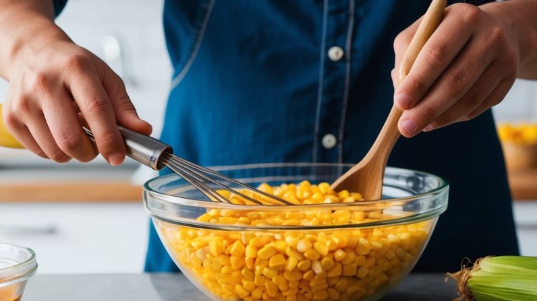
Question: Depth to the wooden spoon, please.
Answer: Approx. 91.1cm.

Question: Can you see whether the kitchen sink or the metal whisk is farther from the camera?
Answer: The kitchen sink.

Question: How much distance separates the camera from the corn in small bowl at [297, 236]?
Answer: Approx. 82.6cm.

